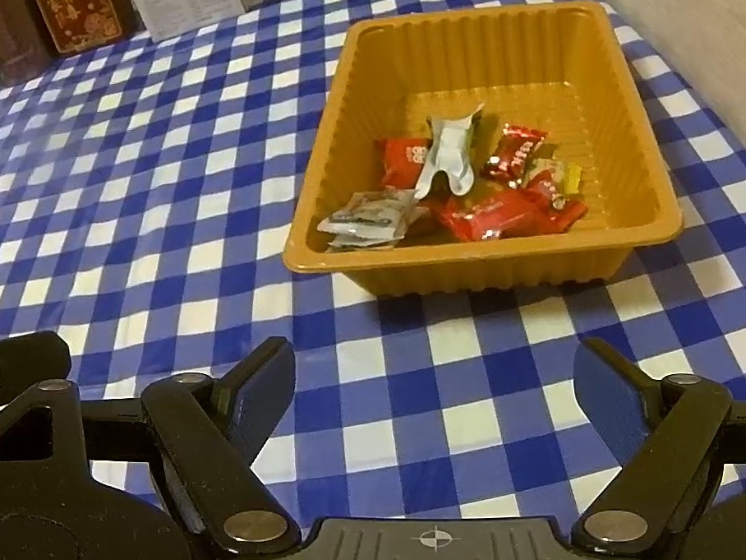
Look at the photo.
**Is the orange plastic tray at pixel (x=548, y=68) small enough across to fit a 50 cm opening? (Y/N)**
Y

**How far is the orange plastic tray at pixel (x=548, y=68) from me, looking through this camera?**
50.7 cm

